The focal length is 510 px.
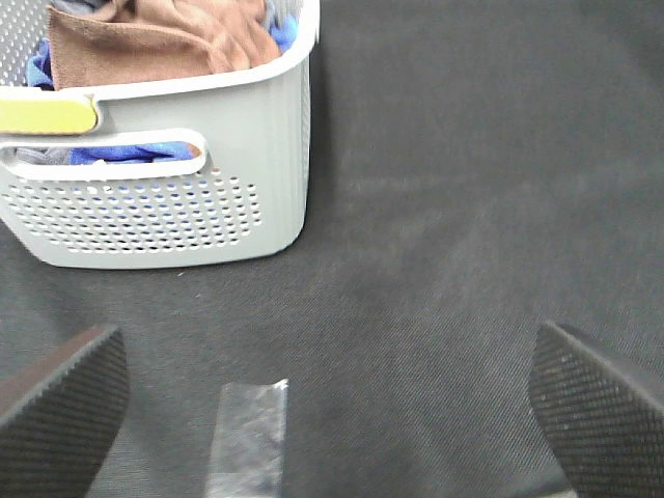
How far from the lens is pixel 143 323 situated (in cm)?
39.8

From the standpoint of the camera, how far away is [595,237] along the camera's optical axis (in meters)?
0.44

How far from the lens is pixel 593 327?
39.2cm

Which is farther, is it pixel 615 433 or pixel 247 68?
pixel 247 68

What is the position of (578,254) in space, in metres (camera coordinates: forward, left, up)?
(0.434, -0.209, -0.024)

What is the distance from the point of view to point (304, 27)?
1.021ft

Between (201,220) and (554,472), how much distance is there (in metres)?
0.29

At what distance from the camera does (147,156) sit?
0.41 metres

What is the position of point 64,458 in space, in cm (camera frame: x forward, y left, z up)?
(9.4, 4.8, -4.2)

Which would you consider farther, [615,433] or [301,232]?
[301,232]

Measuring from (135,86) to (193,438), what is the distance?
228mm

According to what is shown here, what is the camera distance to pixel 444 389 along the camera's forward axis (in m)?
0.36

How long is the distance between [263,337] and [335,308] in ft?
0.20

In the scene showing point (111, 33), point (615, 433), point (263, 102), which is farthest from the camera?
point (111, 33)

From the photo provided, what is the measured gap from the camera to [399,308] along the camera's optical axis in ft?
1.32

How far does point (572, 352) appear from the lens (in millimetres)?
104

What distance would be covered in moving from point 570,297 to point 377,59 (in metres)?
0.35
